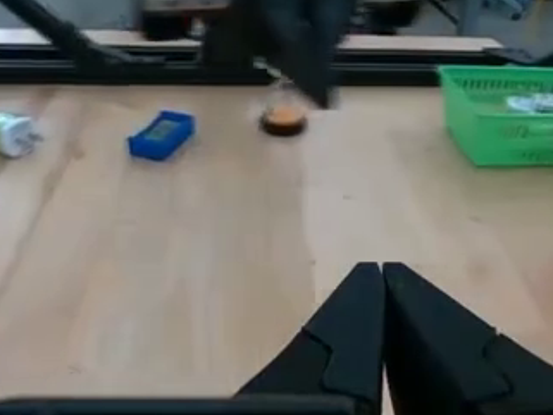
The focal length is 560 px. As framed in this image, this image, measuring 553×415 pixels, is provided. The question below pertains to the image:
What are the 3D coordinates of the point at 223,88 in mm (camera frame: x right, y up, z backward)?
(-57, 130, -614)

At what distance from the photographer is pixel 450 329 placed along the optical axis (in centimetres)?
7.4

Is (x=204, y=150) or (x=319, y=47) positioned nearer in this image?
(x=319, y=47)

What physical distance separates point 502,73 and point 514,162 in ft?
0.35

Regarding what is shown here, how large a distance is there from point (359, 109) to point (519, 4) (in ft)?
10.77

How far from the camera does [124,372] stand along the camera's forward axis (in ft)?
1.00

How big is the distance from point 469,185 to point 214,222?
21.4 cm

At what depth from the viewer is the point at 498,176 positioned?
1.543 feet

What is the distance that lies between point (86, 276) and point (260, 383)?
32.6 centimetres

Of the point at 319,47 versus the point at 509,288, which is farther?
the point at 509,288

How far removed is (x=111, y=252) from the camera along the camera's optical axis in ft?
1.26

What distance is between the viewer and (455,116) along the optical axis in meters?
0.51

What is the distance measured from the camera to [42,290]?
14.02 inches

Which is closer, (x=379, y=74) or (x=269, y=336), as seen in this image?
(x=269, y=336)

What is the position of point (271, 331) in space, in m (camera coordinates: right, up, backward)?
(-0.002, -0.071, -0.327)

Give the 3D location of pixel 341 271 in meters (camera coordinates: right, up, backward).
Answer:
(0.044, -0.042, -0.371)

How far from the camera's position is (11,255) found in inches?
15.04

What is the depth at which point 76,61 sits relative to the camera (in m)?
0.60

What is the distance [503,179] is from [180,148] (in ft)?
0.93

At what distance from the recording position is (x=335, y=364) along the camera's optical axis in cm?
6.6

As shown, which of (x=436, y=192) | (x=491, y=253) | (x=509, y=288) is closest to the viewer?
(x=509, y=288)

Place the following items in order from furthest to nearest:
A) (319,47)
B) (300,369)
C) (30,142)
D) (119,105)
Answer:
(119,105)
(30,142)
(319,47)
(300,369)

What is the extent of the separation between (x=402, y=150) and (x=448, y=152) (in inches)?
1.71
